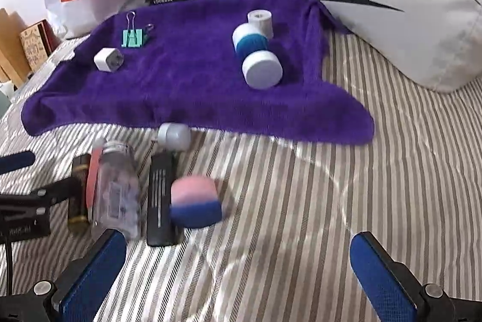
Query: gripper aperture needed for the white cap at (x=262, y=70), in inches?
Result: Approx. 1.4 in
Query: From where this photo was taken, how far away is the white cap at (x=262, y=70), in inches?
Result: Approx. 9.0 in
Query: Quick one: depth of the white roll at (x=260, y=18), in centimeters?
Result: Approx. 27.5 cm
